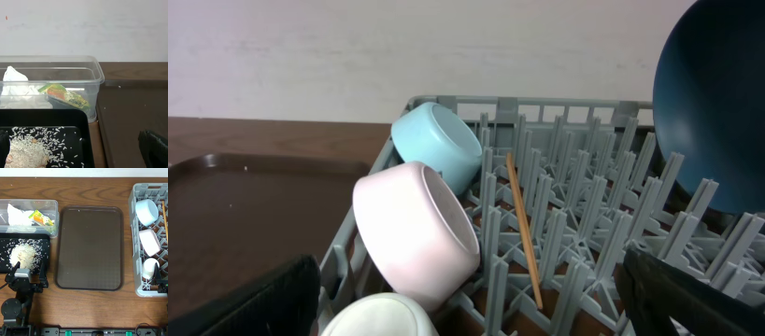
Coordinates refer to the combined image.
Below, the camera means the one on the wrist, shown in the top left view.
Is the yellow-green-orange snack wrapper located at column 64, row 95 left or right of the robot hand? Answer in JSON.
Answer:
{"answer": "left"}
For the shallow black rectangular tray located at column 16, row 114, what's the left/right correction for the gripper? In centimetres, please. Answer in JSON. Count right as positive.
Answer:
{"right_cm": -11.5}
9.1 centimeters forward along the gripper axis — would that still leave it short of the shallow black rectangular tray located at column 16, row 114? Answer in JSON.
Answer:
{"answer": true}
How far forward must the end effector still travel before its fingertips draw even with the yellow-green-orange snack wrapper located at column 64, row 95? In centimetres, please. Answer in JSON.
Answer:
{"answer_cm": 19.0}
